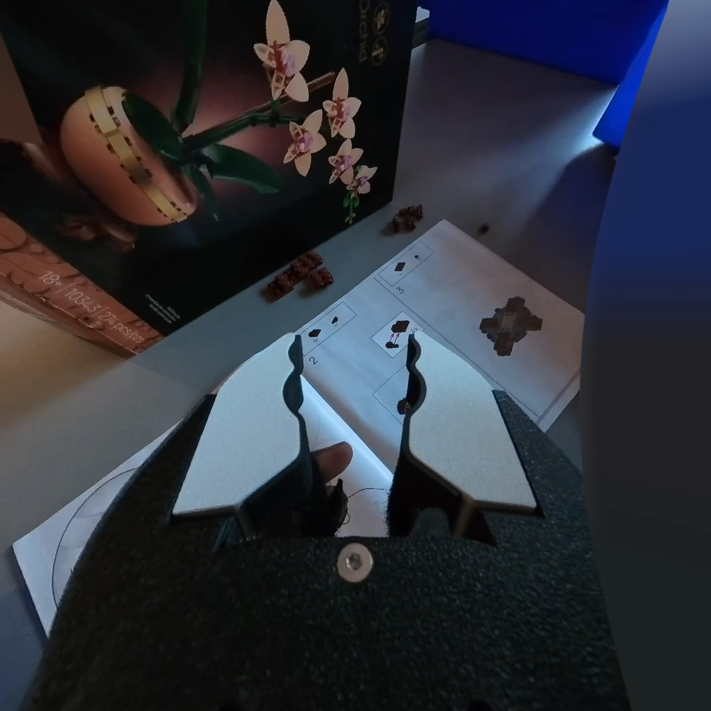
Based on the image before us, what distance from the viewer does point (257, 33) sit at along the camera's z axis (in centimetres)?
13.4

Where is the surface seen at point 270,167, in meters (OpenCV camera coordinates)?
(-0.052, -0.116, 0.185)

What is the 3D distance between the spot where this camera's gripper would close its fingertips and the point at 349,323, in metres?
0.095

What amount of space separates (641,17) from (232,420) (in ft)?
1.834

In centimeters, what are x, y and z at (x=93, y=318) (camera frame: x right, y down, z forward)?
(-16.2, -2.3, 18.4)

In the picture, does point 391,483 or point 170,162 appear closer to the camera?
point 170,162

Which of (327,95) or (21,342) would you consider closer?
(327,95)

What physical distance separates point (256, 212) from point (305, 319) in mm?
82

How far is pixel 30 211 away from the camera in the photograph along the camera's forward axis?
131mm

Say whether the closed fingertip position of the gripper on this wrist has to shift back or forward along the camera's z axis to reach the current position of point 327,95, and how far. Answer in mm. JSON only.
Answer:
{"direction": "forward", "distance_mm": 30}

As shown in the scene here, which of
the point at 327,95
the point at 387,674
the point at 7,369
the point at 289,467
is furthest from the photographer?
the point at 7,369

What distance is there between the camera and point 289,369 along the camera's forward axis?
0.337 feet

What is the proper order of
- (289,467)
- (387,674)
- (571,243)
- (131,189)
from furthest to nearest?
1. (571,243)
2. (131,189)
3. (289,467)
4. (387,674)

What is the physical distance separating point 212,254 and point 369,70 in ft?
0.490

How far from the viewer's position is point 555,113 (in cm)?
34.8

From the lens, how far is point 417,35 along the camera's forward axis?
42.0 centimetres

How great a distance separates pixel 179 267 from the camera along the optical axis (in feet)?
0.641

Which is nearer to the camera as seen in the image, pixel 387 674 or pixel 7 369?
pixel 387 674

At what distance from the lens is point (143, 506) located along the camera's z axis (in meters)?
0.062

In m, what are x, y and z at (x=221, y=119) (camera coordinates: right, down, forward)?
(-0.067, -0.118, 0.149)

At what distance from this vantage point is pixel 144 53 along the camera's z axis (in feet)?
0.386

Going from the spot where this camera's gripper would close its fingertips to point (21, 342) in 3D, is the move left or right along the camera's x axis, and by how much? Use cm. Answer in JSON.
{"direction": "left", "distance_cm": 25.9}

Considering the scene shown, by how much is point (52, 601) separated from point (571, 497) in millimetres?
260

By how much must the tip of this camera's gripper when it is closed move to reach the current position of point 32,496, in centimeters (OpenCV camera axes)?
(-20.3, 9.8, 4.3)

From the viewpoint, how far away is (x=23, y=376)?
0.220m

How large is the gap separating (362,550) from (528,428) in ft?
0.177

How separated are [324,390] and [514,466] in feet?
0.517
